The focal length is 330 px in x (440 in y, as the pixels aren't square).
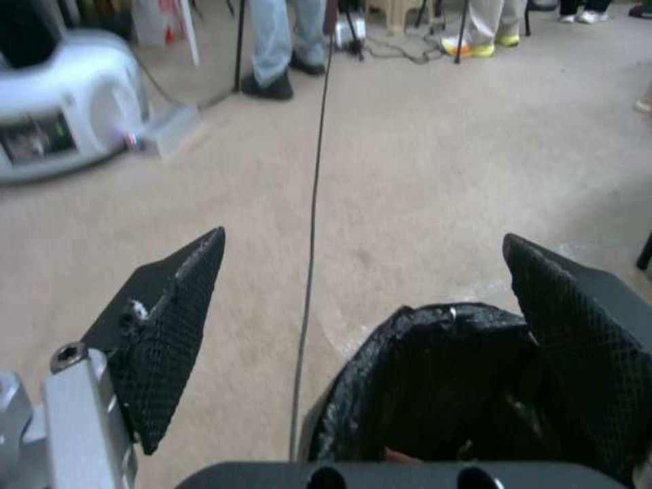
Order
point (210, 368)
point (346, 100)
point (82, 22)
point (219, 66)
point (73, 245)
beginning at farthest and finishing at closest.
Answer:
point (82, 22)
point (219, 66)
point (346, 100)
point (73, 245)
point (210, 368)

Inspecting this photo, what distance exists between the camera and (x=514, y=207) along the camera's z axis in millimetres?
822

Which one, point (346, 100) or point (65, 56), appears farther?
point (346, 100)

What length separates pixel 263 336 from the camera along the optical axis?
1.982ft

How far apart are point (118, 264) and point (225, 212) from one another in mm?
256

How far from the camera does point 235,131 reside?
1159 millimetres

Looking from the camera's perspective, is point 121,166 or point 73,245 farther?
point 121,166

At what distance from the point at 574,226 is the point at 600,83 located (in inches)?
35.75

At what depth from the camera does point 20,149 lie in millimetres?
929

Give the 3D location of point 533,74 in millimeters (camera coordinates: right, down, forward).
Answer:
(907, -561, 1407)

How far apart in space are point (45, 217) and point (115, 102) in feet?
1.061

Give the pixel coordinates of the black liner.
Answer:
(435, 379)

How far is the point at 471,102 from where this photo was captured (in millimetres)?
1234

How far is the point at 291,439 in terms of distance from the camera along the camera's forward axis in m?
0.488

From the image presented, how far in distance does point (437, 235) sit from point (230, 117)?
0.837 metres

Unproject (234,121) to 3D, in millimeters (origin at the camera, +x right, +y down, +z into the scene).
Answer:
(-322, -346, 1209)

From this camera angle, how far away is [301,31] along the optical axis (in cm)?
142.1

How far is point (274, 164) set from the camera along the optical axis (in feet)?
3.281
